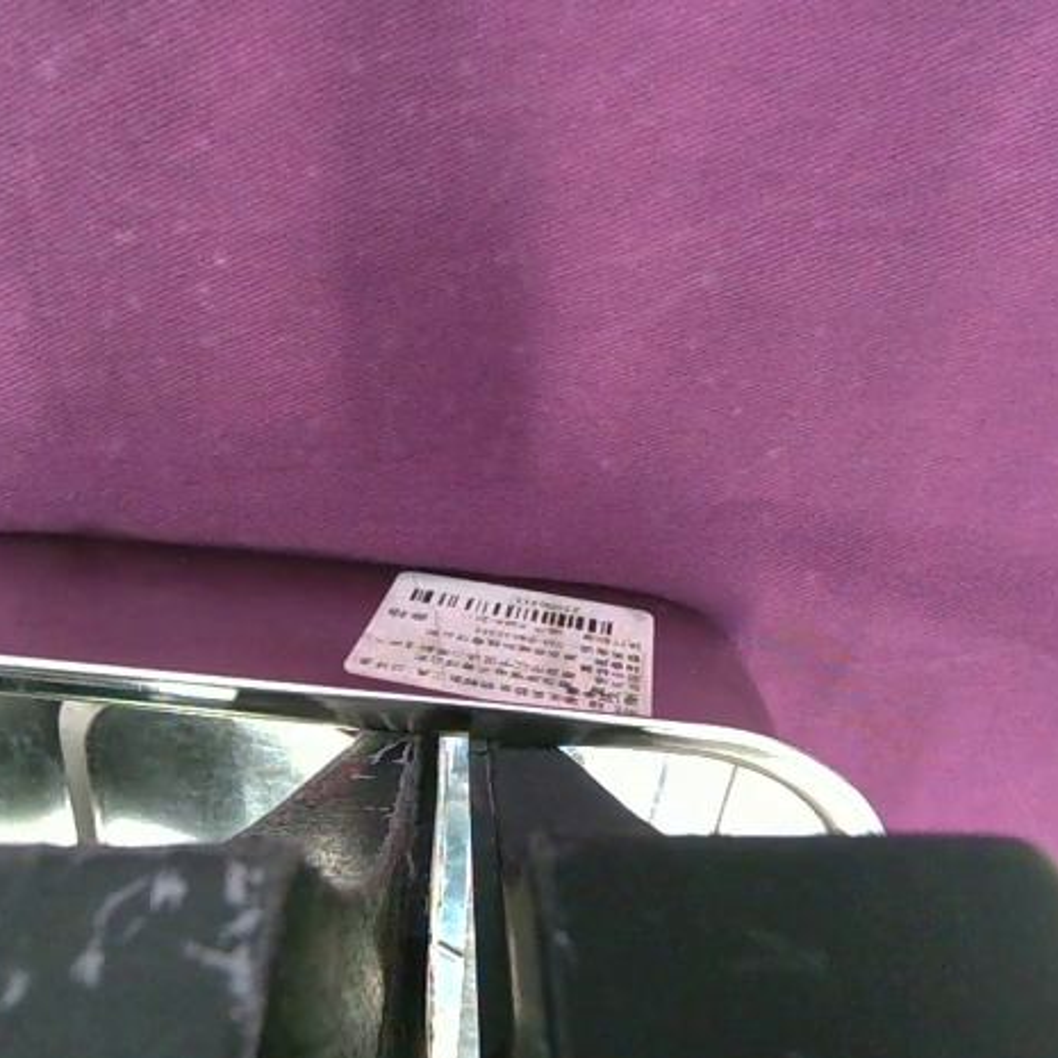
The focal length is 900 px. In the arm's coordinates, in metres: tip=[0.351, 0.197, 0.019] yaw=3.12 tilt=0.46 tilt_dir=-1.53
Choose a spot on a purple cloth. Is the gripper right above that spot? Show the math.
Purple cloth: pixel (788, 319)
Going straight down, the gripper lands at: (464, 674)
Gap right in the image ≈ 0.044 m
Gap up in the image ≈ 0.060 m
Image right, in the arm's axes = (cos(yaw), sin(yaw)) = (cos(3.12), sin(3.12)) = (-1.000, 0.022)
Image up, in the arm's axes = (-sin(yaw), cos(yaw)) = (-0.022, -1.000)
Move = gap right * image right + gap up * image up = 0.044 * (-1.000, 0.022) + 0.060 * (-0.022, -1.000) = (-0.045, -0.059) m
Goal = tip + move = (0.351, 0.197) + (-0.045, -0.059) = (0.306, 0.138) m
Length of the move = sqrt((-0.045)^2 + (-0.059)^2) = 0.074 m
Lined up (within 0.02 m)? 0.074 >= 0.02, so no
